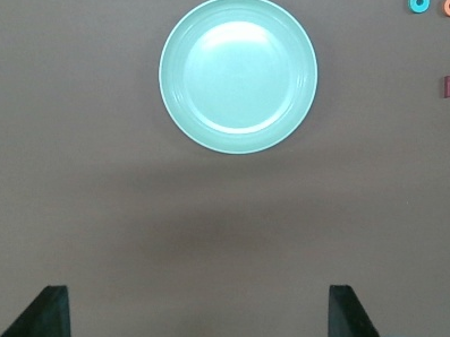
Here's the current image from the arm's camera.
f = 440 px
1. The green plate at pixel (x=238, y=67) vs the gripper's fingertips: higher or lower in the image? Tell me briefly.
In the image, the green plate at pixel (x=238, y=67) appears higher than the gripper's fingertips.
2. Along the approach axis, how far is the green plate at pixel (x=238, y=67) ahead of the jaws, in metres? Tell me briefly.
Close to 0.411 m.
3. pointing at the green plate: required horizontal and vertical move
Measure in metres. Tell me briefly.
0.023 m right and 0.106 m up, then it's aligned.
